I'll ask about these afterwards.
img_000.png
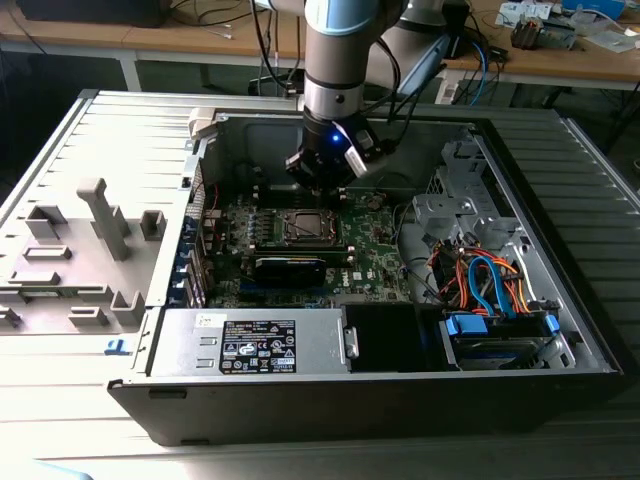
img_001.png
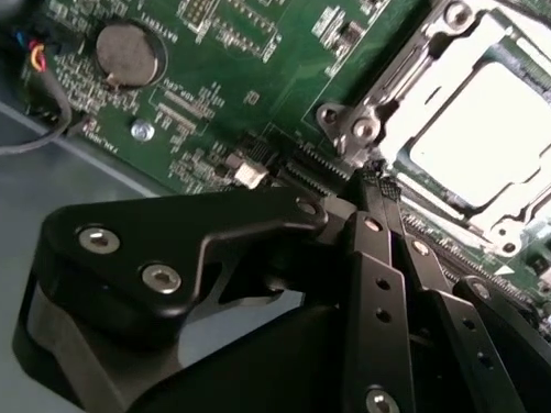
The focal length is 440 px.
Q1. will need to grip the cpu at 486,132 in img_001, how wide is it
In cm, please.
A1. 4.3 cm.

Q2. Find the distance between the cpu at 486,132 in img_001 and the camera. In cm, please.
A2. 15.0 cm.

